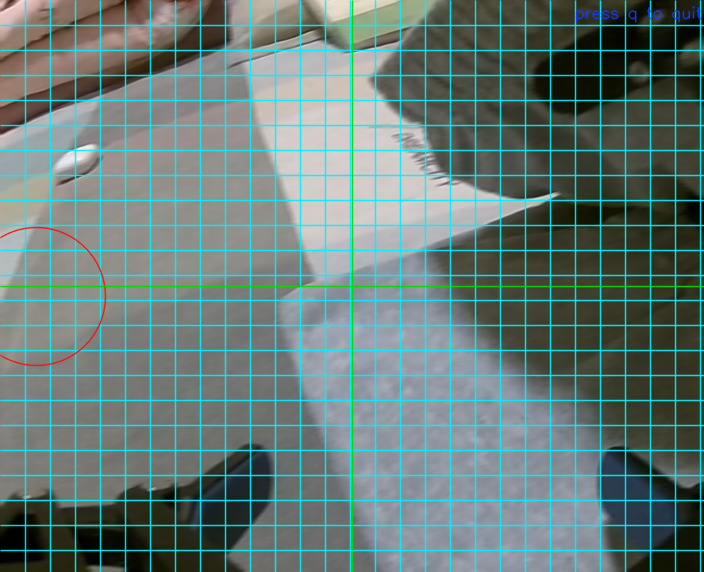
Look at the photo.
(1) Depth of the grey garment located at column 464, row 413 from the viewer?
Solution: 0.216 meters
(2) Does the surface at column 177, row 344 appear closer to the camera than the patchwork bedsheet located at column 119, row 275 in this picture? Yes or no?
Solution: yes
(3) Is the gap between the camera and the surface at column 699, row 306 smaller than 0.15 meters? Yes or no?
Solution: no
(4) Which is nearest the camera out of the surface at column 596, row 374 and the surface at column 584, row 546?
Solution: the surface at column 584, row 546
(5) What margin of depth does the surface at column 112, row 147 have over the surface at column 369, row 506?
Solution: 0.405 meters
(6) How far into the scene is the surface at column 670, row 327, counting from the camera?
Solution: 0.209 meters
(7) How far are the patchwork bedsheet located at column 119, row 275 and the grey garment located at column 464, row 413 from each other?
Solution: 0.262 meters
